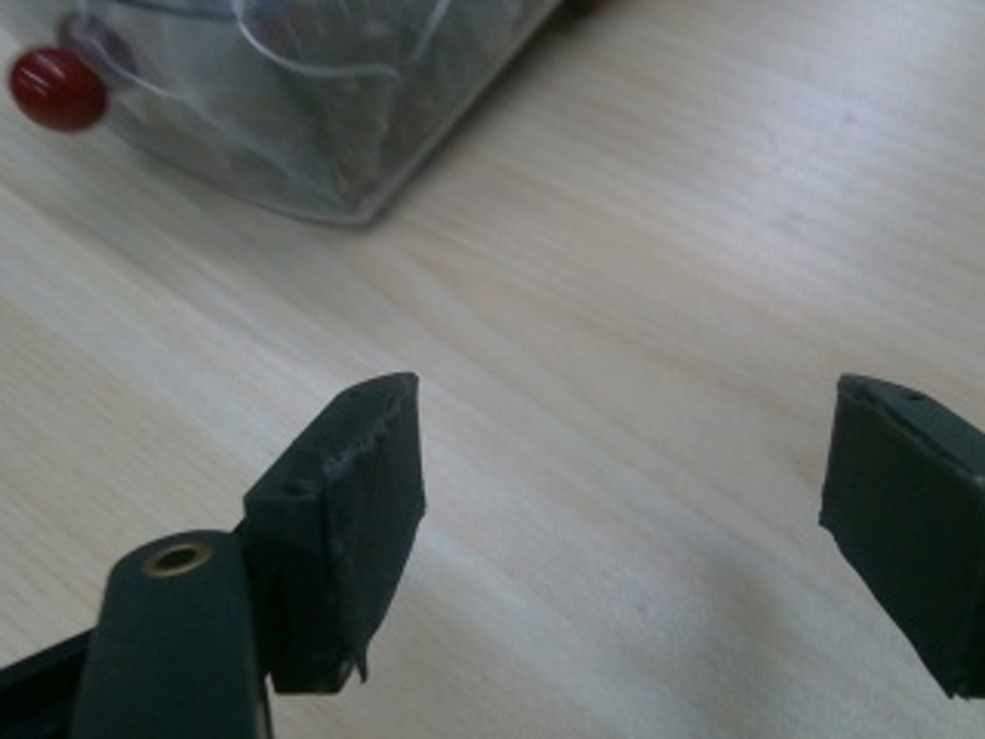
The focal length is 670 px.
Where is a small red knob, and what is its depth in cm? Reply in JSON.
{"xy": [56, 87], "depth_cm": 13.9}
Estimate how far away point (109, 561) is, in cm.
12.3
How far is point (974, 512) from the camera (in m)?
0.066
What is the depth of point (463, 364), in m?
0.147
